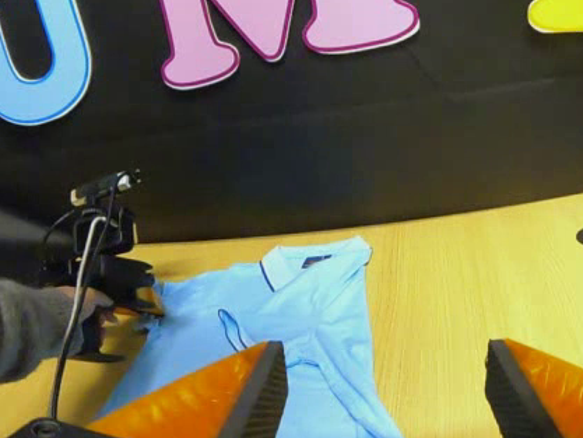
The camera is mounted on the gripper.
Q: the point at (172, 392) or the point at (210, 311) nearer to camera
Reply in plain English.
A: The point at (172, 392) is nearer.
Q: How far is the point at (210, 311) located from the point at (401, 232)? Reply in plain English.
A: It comes to 31.8 cm.
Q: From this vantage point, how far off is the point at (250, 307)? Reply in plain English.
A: The depth is 59.8 cm.
